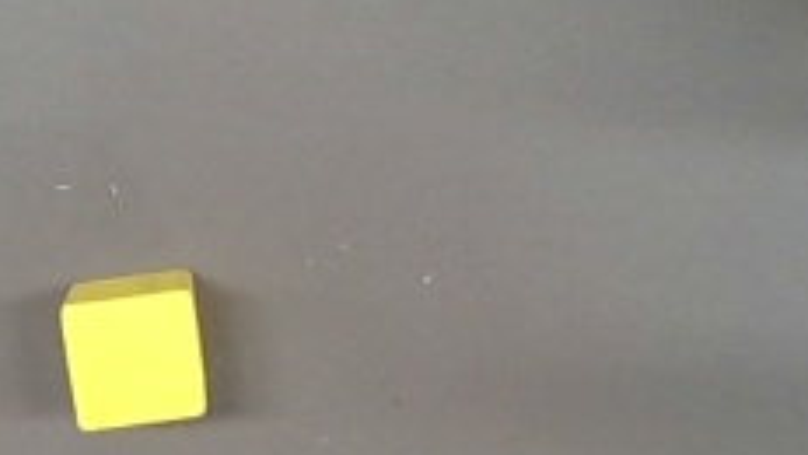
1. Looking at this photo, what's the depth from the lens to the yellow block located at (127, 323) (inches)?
Approximately 19.9 in.
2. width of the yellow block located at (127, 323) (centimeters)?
Approximately 5.0 cm.
